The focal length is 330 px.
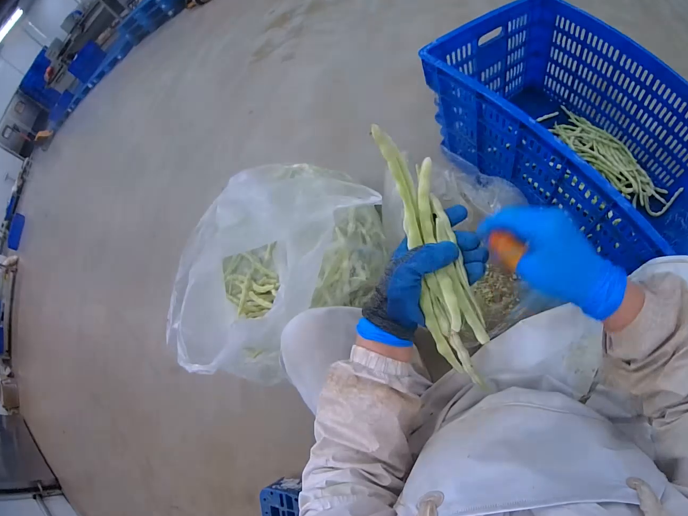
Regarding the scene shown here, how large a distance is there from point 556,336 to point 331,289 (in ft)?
1.44

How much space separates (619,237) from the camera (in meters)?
0.45

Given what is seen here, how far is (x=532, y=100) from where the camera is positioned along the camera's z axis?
0.95 m

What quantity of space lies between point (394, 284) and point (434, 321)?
0.224 feet

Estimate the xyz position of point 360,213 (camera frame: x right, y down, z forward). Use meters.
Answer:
(0.033, -0.097, 0.711)

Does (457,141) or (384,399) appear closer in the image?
(384,399)

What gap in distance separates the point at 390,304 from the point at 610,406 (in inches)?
12.05

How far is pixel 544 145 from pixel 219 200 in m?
0.73

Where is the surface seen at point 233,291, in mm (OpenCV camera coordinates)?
(-278, 76, 783)

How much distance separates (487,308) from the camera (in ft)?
2.42

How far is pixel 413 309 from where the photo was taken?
0.35 m

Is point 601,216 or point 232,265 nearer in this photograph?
point 601,216

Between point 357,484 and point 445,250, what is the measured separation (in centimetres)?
25.4

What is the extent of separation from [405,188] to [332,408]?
257 mm

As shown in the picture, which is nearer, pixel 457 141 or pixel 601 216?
pixel 601 216

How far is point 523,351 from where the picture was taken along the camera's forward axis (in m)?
0.50

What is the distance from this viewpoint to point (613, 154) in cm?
71.4

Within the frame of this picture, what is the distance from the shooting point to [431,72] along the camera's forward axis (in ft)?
2.06

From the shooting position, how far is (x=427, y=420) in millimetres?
399

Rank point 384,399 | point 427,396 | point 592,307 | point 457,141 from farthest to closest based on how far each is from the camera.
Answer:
point 457,141
point 427,396
point 384,399
point 592,307

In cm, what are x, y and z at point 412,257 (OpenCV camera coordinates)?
(7.0, -0.1, 33.2)

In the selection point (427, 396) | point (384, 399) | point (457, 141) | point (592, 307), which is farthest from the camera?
point (457, 141)

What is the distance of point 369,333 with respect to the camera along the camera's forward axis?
356 millimetres
